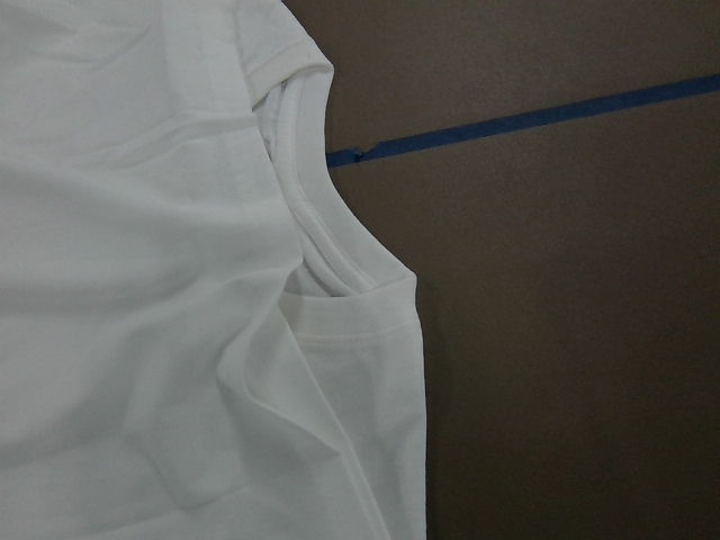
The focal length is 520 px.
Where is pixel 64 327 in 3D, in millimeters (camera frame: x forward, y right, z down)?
(285, -163, 33)

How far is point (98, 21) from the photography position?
0.365 m

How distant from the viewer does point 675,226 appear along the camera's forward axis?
256mm

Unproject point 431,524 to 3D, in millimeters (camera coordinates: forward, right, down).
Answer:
(230, 31, 113)

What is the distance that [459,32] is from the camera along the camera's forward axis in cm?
31.3

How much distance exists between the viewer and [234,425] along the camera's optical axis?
251 mm

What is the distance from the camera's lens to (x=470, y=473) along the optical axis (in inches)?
9.22

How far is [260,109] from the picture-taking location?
318 mm

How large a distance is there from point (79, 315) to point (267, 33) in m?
0.208

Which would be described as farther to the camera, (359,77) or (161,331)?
(359,77)

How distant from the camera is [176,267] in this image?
287 mm

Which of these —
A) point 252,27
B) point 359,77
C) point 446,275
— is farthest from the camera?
point 252,27

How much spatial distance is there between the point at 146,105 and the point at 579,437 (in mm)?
312

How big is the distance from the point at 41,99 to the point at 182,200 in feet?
0.470

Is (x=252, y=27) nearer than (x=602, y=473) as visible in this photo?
No

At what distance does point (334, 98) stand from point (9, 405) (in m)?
0.248

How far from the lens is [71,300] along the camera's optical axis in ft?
0.954

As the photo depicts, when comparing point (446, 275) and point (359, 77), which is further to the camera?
point (359, 77)

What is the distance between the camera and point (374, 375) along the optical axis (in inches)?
9.85

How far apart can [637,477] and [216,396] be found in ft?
0.641

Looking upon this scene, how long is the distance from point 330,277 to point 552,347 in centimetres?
11.5

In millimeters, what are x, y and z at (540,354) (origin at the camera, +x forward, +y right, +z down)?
(246, 85, 41)

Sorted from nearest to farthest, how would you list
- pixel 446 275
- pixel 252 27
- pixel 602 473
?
pixel 602 473
pixel 446 275
pixel 252 27
